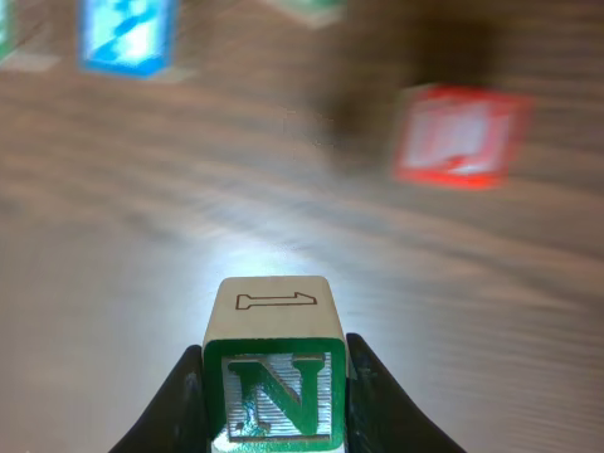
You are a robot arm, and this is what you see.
Q1. Say how much deeper point 282,215 sits than point 334,409. Give it in centimeters.
A1. 9.8 cm.

Q2. Which is at a greater distance from the camera, point 506,408 or point 258,340?
A2. Point 506,408.

Q3. depth of point 502,383
Give it in centimeters.
A3. 19.8 cm.

Q4. Camera distance of point 240,164, in centimeters?
A4. 17.7 cm.

Q5. Camera distance of point 52,195, in centimeters?
A5. 19.3 cm.

